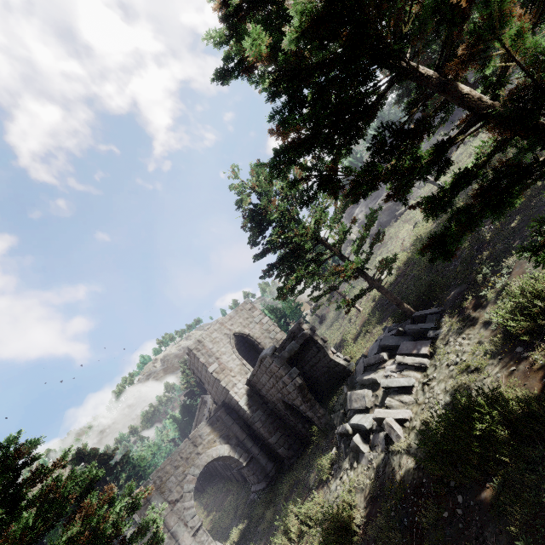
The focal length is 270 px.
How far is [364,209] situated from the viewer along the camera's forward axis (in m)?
77.4

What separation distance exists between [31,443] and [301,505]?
9.91 meters

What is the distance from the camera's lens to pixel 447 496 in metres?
5.33

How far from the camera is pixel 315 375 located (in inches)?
711

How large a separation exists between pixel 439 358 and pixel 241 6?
9.95m

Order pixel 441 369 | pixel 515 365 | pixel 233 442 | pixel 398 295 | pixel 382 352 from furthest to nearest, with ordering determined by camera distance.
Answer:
1. pixel 233 442
2. pixel 398 295
3. pixel 382 352
4. pixel 441 369
5. pixel 515 365

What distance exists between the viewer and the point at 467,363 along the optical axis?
23.9 ft

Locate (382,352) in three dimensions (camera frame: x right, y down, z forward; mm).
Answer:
(4531, 3271, 11195)

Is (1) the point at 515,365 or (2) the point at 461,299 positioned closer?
(1) the point at 515,365

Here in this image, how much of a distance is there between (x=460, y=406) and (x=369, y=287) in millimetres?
6885

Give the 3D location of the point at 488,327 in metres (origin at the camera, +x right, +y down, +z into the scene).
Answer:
(5.91, 1.50, 7.46)

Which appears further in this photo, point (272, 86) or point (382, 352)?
point (382, 352)

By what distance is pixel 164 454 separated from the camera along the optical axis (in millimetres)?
51625

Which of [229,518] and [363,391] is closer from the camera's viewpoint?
[363,391]

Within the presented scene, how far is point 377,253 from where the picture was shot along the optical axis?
31.6m

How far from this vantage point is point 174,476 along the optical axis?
16.2m

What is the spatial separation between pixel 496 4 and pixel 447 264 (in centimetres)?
1294

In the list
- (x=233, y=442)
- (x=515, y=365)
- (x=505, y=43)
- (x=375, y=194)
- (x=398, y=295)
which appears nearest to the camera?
(x=505, y=43)

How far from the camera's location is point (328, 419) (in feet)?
43.8

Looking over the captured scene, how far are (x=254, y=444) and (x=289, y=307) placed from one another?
40.8 metres

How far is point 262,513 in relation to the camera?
1533cm

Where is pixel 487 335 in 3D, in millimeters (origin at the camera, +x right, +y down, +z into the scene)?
(5736, 1692, 7270)

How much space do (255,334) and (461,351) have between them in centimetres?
1456
